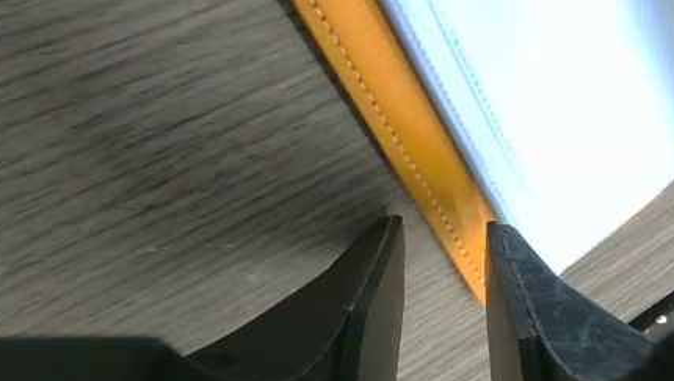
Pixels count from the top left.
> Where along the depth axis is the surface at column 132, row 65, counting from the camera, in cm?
Somewhere near 11.4 cm.
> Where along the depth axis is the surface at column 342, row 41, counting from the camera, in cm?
Somewhere near 12.2 cm.
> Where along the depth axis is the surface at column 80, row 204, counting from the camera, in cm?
Somewhere near 12.2 cm.
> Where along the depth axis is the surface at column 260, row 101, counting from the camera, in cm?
Somewhere near 12.6 cm.
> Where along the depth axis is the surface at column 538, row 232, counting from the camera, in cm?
Somewhere near 16.0 cm.
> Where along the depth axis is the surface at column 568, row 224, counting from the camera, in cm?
Somewhere near 16.3 cm.
